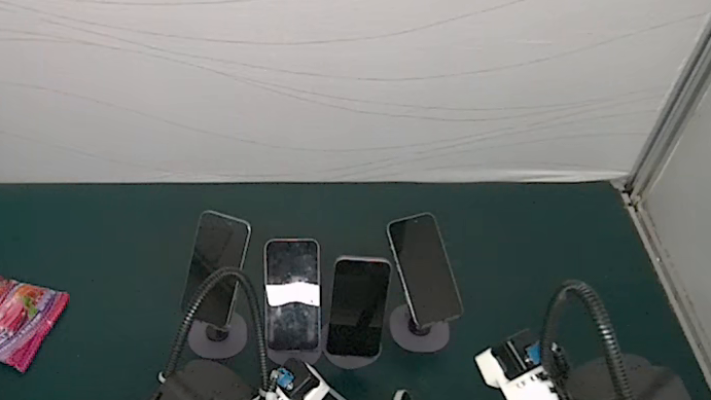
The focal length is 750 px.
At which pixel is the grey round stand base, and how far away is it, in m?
(205, 338), 1.055 m
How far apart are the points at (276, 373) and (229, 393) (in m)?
0.06
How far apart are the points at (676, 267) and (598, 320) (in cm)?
85.0
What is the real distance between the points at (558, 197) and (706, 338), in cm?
30.5
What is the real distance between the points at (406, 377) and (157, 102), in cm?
55.5
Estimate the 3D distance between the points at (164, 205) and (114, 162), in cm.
10.7
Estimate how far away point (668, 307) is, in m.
1.11
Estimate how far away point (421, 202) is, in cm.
124.7
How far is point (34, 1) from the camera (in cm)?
100.9
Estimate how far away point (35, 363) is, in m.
1.02
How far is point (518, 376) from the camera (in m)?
0.60
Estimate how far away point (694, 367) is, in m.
1.03
